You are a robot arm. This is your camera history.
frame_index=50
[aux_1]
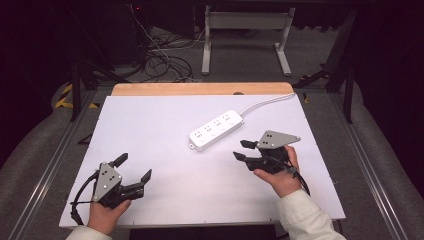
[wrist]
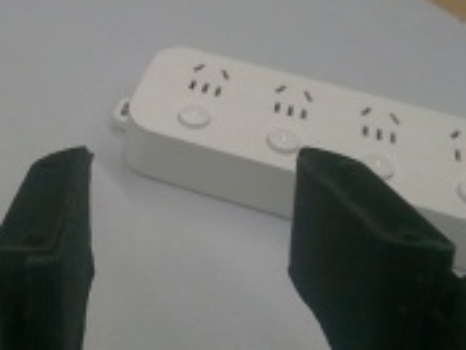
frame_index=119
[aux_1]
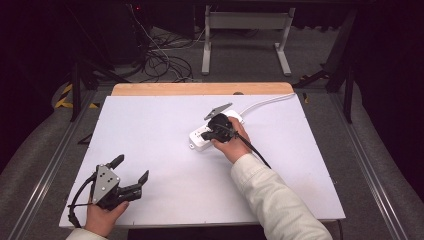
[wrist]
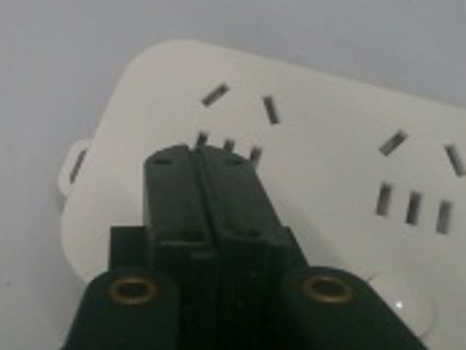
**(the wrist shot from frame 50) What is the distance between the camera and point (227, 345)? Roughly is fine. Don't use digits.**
two hundred thirty-four millimetres

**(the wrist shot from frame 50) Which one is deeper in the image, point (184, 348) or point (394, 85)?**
point (394, 85)

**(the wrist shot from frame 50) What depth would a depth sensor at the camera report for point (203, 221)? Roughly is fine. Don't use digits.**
two hundred seventy-three millimetres

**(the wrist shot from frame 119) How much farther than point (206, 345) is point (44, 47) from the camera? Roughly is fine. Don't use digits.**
one hundred five millimetres

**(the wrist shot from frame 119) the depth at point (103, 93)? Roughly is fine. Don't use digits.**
one hundred seventy-six millimetres

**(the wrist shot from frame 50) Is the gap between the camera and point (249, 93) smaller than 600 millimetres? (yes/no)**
yes

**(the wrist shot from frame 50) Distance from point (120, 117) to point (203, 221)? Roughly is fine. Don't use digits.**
seventy-one millimetres

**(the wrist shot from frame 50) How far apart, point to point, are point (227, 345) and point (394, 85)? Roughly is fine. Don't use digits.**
two hundred seven millimetres

